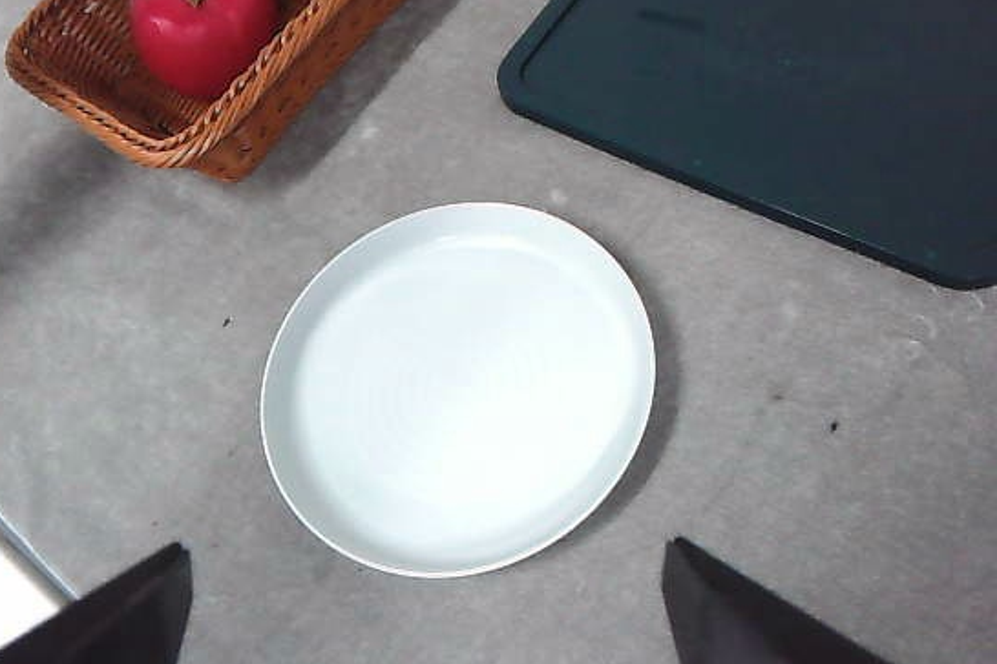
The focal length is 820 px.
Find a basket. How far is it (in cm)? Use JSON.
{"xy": [70, 53], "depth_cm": 51.7}
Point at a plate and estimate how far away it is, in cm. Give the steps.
Pixel: (459, 380)
Edges: (314, 533), (601, 246)
Size in pixels = √((601 - 314)² + (533 - 246)²) = 406 px
Physical size ≈ 18.5 cm
Depth = focal length · physical size / size in pixels = 820 · 18.5 / 406 = 37.4 cm
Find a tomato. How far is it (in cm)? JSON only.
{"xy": [203, 15], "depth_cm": 45.5}
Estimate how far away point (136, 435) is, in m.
0.434
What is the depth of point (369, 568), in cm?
36.6
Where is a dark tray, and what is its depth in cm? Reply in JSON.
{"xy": [808, 79], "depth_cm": 39.8}
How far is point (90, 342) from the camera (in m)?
0.470
